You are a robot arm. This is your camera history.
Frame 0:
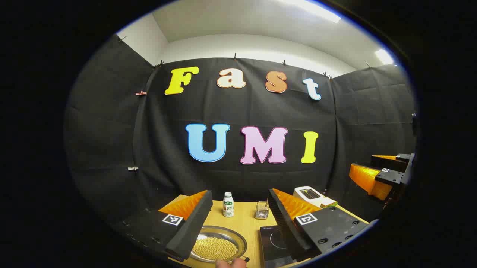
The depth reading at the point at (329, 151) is 85.2 centimeters.
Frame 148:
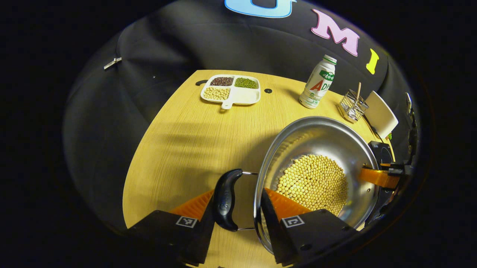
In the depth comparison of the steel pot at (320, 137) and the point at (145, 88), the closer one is the steel pot at (320, 137).
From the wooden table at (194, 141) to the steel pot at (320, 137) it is 23.9 centimeters.
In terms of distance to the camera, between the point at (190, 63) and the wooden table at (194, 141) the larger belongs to the point at (190, 63).
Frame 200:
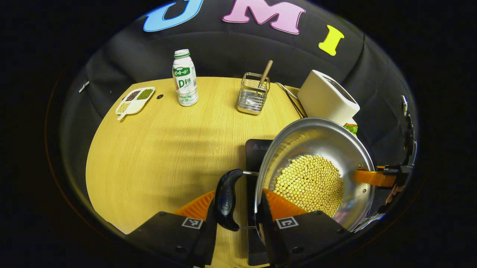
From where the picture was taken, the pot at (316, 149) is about 20.8 centimeters away.
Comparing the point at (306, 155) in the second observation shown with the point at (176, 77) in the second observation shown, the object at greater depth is the point at (176, 77) in the second observation shown.
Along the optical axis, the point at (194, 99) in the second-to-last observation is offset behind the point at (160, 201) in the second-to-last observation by 15.1 centimeters.
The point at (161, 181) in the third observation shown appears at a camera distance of 19.9 centimeters.
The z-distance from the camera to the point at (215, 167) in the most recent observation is 23.8 centimeters.
